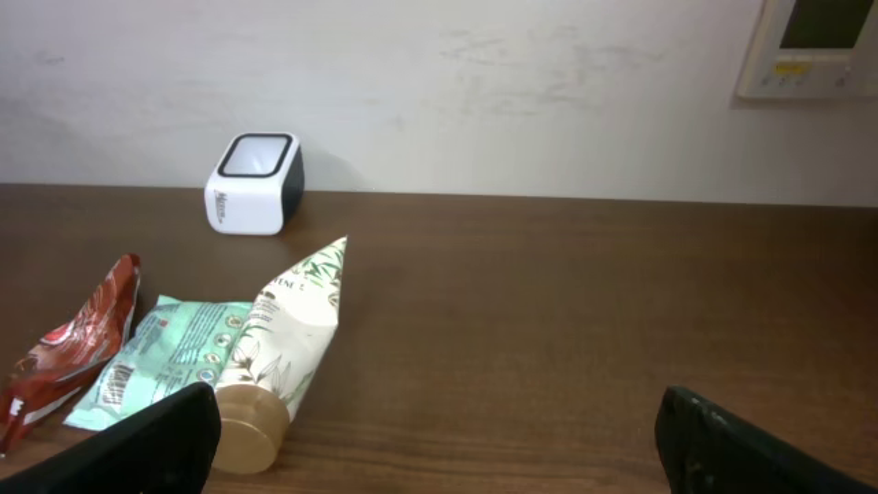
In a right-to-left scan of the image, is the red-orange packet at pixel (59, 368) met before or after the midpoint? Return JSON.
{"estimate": "after"}
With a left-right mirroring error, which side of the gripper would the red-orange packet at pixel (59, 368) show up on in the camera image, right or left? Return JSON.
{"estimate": "right"}
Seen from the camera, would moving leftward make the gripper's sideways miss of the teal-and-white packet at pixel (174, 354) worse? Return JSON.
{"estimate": "no"}
